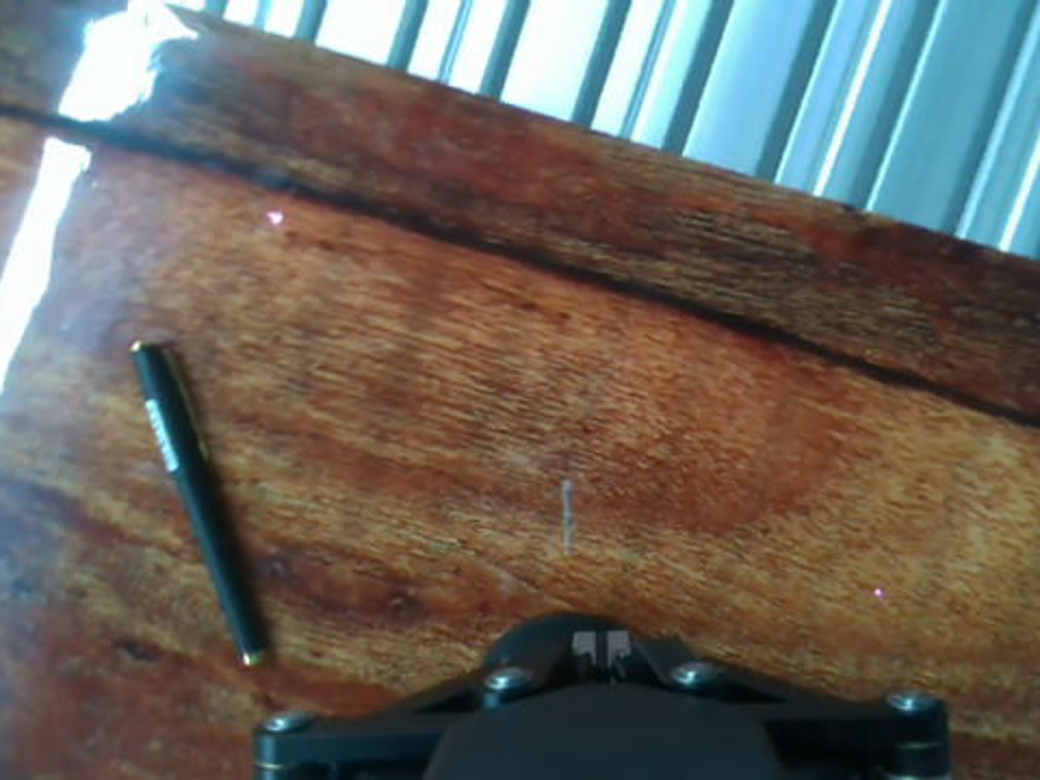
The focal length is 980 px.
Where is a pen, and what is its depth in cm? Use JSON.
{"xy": [167, 399], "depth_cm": 40.5}
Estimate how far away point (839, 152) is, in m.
0.405
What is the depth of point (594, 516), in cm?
41.4
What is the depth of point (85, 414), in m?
0.416
